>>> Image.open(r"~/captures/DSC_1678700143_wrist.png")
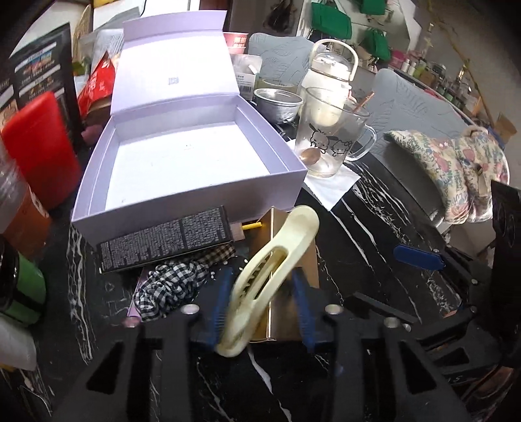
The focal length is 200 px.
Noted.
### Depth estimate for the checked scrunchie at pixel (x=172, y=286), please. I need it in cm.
12 cm

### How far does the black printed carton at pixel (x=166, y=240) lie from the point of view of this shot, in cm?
13 cm

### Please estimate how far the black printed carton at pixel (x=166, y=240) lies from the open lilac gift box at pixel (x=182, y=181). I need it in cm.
12 cm

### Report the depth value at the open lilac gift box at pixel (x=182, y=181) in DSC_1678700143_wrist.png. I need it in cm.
22 cm

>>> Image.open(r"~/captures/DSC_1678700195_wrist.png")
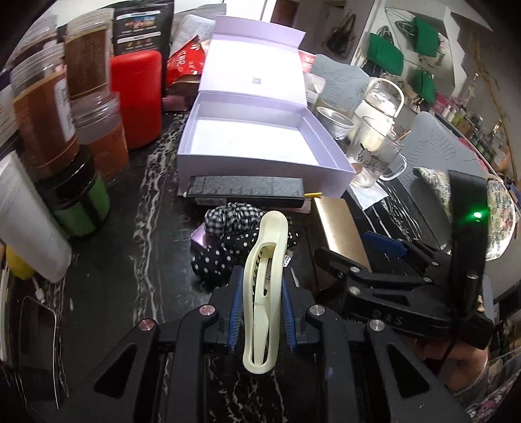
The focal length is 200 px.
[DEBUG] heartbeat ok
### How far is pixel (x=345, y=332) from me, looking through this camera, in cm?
6 cm

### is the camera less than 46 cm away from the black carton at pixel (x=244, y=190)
Yes

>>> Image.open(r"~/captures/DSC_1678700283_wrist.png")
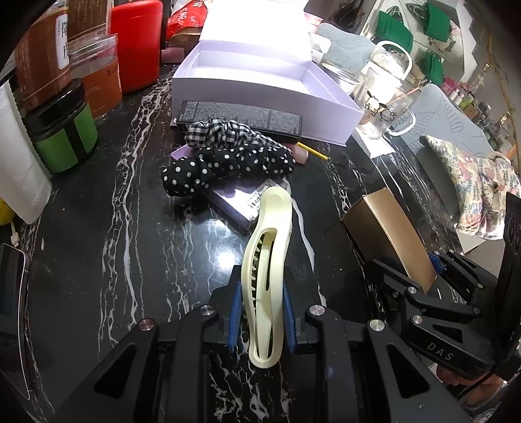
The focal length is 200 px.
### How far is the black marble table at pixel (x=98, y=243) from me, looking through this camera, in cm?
11 cm

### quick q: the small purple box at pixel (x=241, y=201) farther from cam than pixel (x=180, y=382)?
Yes

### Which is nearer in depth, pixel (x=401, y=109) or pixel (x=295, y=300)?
Pixel (x=295, y=300)

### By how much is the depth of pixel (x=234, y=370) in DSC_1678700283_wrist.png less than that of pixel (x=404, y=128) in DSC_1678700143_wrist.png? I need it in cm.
31 cm

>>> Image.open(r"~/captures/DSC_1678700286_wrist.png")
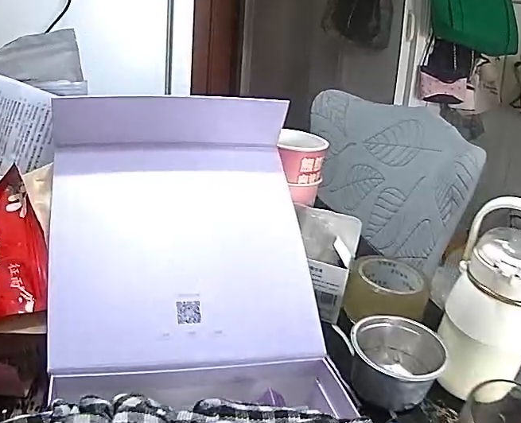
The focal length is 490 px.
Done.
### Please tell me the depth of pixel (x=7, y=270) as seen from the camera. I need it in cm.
36 cm

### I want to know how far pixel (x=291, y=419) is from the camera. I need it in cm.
10 cm

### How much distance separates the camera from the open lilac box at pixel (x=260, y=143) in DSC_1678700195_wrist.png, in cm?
33 cm

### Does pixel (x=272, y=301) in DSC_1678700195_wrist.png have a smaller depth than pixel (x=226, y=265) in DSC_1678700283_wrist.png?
Yes

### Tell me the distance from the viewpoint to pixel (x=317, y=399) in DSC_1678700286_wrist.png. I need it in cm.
39 cm

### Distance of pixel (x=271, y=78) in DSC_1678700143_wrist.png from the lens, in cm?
62 cm

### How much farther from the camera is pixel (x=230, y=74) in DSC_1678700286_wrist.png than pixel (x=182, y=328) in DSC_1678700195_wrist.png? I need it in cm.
384 cm

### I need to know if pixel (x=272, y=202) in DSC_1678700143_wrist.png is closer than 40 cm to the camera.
Yes

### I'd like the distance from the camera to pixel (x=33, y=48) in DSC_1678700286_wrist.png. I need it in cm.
50 cm

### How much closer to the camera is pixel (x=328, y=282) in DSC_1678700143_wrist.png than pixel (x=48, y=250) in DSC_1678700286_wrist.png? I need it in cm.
20 cm

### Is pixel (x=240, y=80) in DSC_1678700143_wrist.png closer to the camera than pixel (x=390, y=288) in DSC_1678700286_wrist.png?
Yes

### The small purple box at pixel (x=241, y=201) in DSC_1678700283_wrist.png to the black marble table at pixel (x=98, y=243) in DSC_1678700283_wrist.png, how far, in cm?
11 cm

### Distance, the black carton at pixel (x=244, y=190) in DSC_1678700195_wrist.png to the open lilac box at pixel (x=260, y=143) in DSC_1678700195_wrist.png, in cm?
17 cm

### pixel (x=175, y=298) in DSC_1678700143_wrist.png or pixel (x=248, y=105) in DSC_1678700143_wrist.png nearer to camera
Pixel (x=175, y=298) in DSC_1678700143_wrist.png

